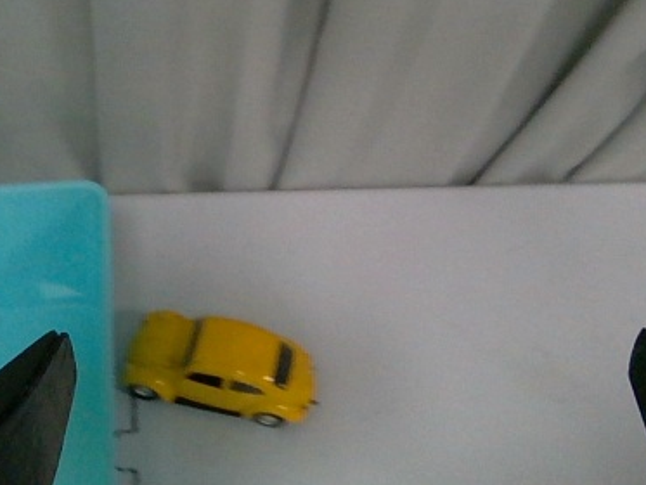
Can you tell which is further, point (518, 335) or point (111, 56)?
point (518, 335)

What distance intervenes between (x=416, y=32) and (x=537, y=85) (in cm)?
11.7

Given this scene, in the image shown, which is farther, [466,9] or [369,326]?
[369,326]

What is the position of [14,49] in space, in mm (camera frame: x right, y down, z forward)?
(-165, -103, 352)

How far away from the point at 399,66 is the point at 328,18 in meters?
0.06

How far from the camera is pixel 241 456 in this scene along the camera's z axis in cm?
38.6

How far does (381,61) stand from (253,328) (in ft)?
0.55

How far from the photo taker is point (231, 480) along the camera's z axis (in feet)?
1.24

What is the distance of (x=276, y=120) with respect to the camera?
1.431ft

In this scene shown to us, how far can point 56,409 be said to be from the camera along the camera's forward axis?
0.304 feet

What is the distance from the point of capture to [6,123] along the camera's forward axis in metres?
0.39

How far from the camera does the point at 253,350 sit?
1.236 feet

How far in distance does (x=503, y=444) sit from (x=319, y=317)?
0.439 ft

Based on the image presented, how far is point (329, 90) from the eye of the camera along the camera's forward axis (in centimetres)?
41.0

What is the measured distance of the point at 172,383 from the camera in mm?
377

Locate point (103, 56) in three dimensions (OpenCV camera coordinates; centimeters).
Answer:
(-12.0, -10.1, 36.3)

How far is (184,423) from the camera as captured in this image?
0.39 metres

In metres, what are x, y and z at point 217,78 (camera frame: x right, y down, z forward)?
(-0.061, -0.095, 0.393)

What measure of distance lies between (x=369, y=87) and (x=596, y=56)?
143mm

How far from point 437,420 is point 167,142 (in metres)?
0.24

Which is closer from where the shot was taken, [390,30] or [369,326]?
[390,30]
